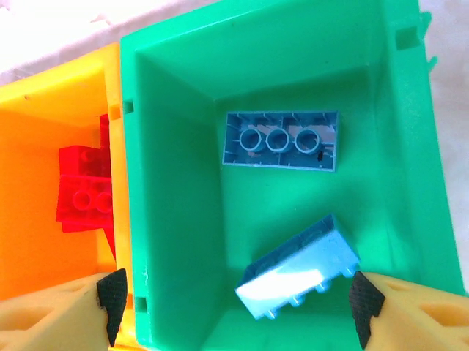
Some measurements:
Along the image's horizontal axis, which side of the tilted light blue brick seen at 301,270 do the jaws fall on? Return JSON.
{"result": "left"}

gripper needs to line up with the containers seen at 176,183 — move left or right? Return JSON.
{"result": "left"}

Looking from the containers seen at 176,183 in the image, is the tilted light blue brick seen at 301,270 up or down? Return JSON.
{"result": "down"}

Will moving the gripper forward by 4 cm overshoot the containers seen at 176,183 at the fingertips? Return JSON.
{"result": false}

